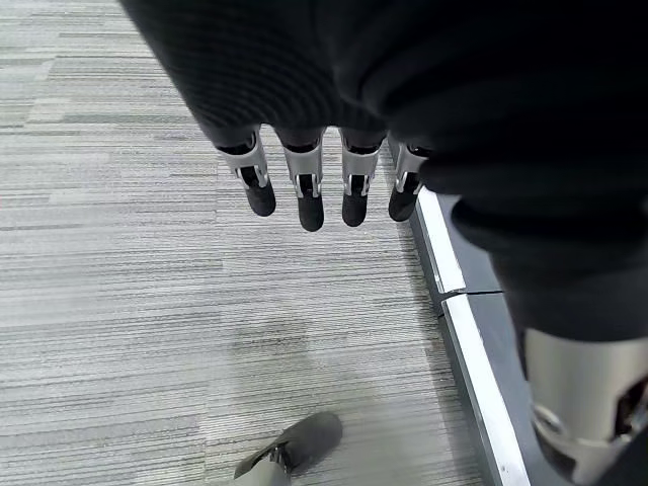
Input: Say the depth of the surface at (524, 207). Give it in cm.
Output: Roughly 6.5 cm.
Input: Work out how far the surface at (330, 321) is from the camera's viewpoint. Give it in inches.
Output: Roughly 23.7 in.
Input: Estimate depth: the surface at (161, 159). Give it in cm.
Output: Roughly 72.4 cm.
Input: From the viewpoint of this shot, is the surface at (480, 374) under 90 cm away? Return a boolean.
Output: True
